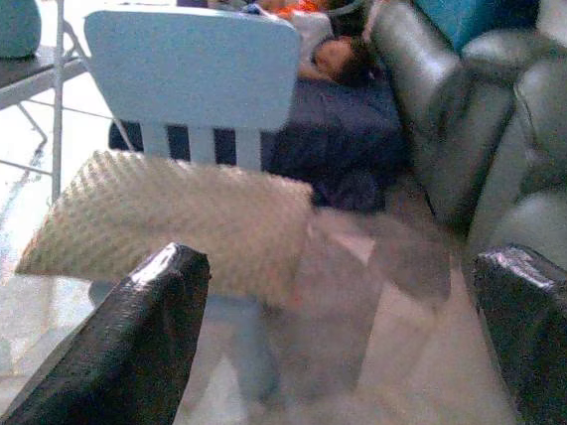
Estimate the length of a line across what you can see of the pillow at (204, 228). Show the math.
Actual span ≈ 40.7 cm
Edge pixels: (50, 209), (303, 241)
Span in the image = √((303 - 50)² + (241 - 209)²) = 255 px
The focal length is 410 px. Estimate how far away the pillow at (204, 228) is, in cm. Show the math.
Depth = focal length × actual span / span in the image = 410 × 40.7 / 255 = 65.4 cm
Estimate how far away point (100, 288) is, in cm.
65.1
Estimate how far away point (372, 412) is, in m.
0.838
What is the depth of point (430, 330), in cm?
98.0
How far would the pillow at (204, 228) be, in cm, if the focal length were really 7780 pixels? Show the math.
Depth = focal length × actual span / span in the image = 7780 × 40.7 / 255 = 1241.7 cm
